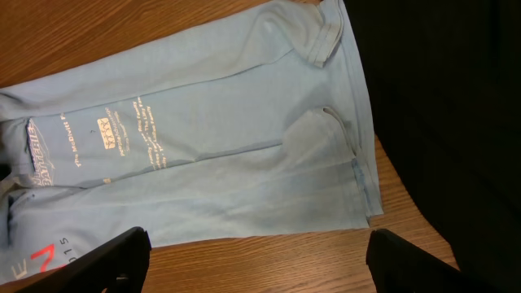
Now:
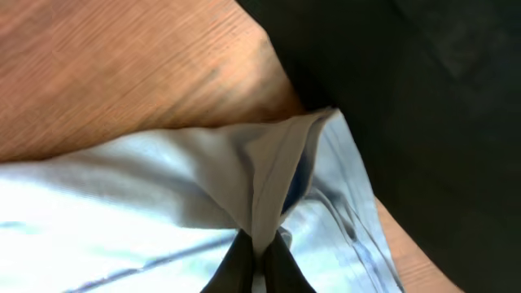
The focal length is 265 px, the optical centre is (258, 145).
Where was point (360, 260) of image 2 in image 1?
[355, 180]
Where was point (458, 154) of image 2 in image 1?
[434, 105]
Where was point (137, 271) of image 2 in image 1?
[191, 163]
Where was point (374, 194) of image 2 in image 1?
[374, 131]
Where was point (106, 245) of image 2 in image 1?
[175, 139]
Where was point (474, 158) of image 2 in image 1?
[444, 110]
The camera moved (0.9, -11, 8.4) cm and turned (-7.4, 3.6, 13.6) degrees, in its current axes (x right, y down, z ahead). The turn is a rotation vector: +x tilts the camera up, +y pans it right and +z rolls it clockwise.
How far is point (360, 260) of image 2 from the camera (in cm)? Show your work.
In image 1: (355, 180)
Lens distortion: small
Without the rotation = (355, 180) rotated by (7.4, -3.6, -13.6) degrees = (338, 124)
Parallax in y = 124 - 260 = -136 px
Pixels from centre = 124 - 145 = -21 px
Depth = (focal length × move down - pixels from centre × move ahead) / parallax = (265 × (-11) - (-21) × 8.4) / (-136) = (-2915 - (-176.4)) / (-136) = -2738.6 / (-136) = 20.1 cm
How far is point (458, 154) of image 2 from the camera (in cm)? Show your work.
In image 1: (434, 105)
Lens distortion: small
Without the rotation = (434, 105) rotated by (7.4, -3.6, -13.6) degrees = (399, 33)
Parallax in y = 33 - 154 = -121 px
Pixels from centre = 33 - 145 = -112 px
Depth = (focal length × move down - pixels from centre × move ahead) / parallax = (265 × (-11) - (-112) × 8.4) / (-121) = (-2915 - (-940.8)) / (-121) = -1974.2 / (-121) = 16.3 cm
